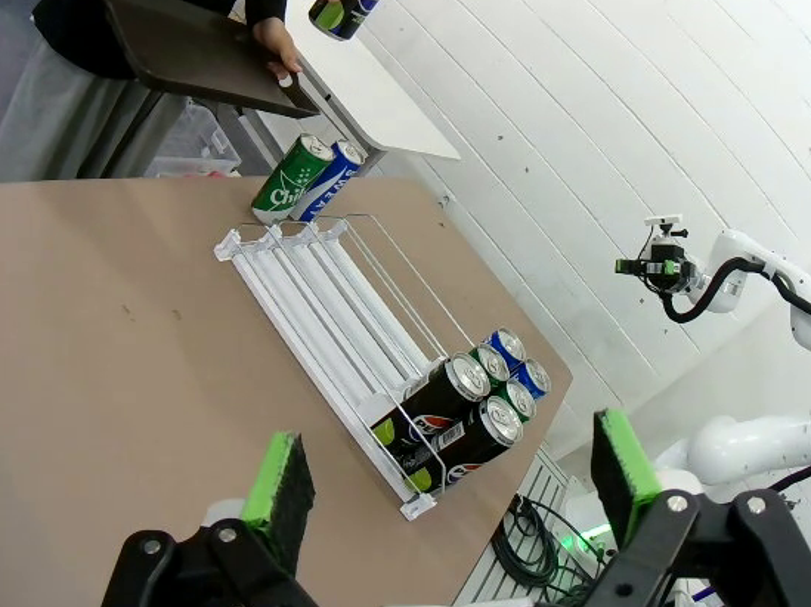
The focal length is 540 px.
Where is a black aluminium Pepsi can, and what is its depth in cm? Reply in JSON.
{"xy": [439, 400], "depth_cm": 52.2}
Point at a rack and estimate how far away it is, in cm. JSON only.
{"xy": [356, 346], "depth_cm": 66.3}
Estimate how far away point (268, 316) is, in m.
0.581
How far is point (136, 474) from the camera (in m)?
0.342
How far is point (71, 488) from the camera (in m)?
0.290
